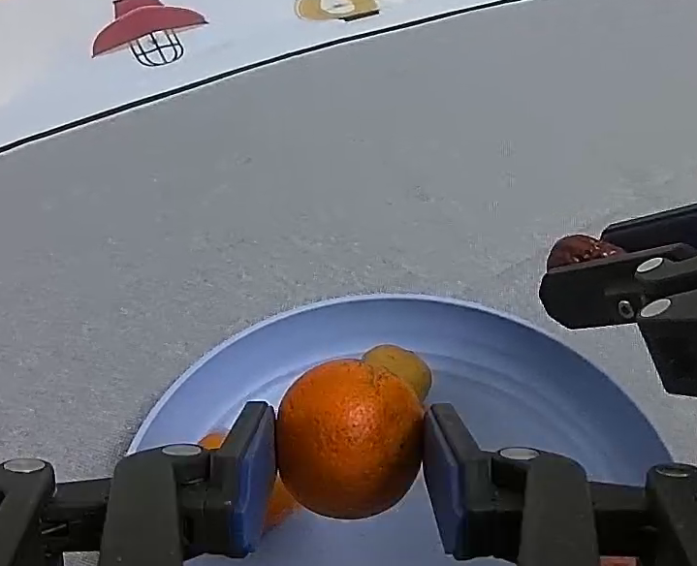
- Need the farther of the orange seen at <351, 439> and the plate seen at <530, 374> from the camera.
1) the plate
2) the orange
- 1
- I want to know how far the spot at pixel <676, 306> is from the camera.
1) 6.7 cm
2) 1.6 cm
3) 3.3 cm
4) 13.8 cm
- 4
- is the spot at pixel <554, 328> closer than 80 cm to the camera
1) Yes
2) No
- 1
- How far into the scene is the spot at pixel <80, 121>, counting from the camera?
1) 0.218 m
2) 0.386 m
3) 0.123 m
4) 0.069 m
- 2
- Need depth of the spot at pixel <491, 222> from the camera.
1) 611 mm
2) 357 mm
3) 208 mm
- 2
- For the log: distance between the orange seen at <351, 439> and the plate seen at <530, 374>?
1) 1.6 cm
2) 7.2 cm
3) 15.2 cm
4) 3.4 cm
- 3
